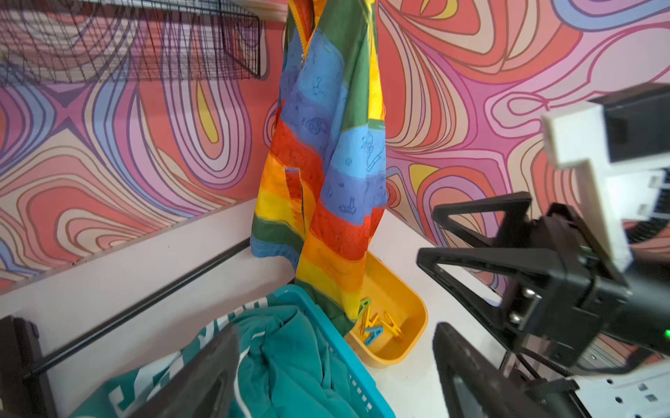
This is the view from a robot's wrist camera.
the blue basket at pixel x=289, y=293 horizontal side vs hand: Left
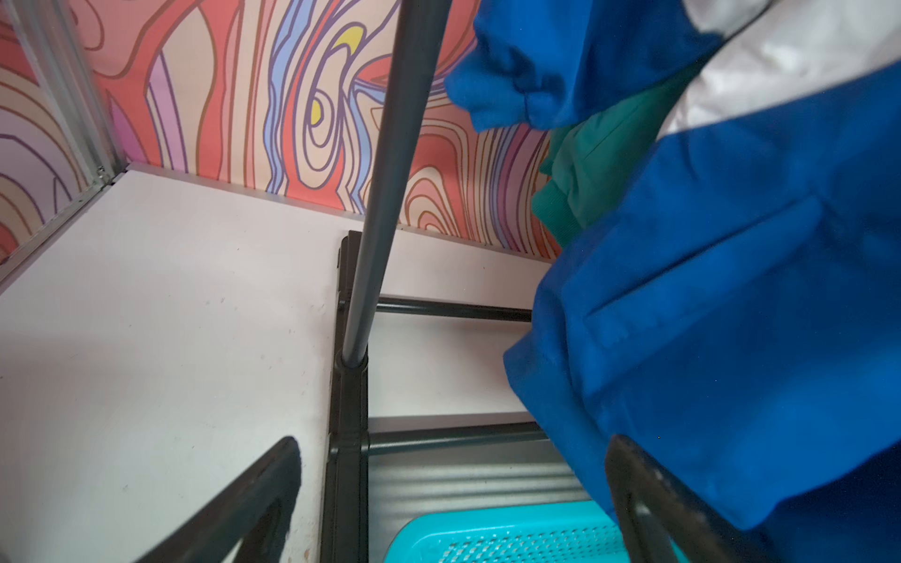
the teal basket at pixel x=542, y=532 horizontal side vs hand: Right
